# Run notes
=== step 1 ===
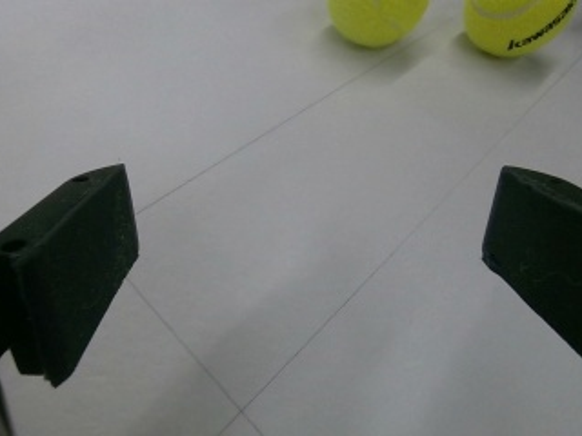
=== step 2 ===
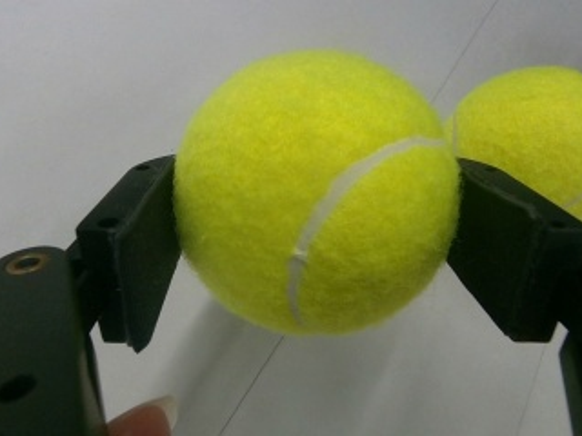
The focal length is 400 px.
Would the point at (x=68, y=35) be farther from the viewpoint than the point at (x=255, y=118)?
yes
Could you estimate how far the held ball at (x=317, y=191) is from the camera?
approx. 7.7 cm
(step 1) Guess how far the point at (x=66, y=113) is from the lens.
approx. 20.2 cm
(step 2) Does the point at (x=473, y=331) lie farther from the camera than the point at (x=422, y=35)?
no
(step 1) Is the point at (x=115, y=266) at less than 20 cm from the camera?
yes
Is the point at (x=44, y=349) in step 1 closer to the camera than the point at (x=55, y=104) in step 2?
yes
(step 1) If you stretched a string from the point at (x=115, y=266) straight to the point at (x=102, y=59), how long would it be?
approx. 19.9 cm
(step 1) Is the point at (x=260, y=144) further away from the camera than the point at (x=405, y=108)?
no
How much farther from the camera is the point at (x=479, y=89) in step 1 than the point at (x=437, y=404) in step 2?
11.1 cm
